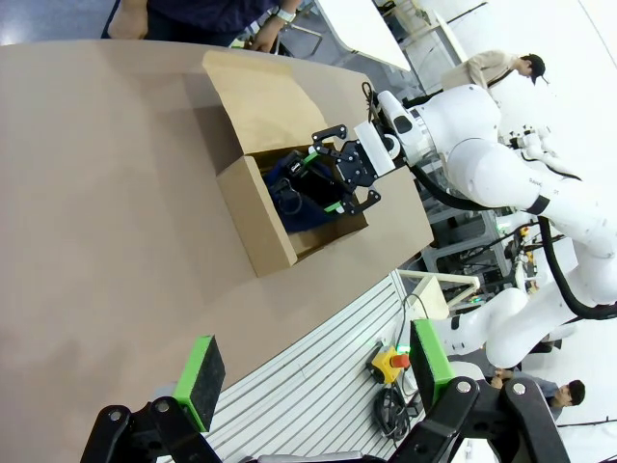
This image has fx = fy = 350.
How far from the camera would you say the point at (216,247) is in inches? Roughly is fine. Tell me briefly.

Maybe 21 inches.

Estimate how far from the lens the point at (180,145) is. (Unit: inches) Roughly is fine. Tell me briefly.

Close to 21 inches.

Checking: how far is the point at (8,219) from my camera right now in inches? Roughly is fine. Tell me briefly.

Looks like 12 inches.

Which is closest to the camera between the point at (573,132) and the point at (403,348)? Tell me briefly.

The point at (403,348), it seems.

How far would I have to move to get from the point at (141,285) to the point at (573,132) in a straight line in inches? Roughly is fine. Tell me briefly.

The distance is about 149 inches.

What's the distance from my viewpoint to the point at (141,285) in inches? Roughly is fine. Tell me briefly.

Its depth is about 17 inches.

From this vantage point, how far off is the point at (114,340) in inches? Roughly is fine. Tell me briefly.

Around 15 inches.

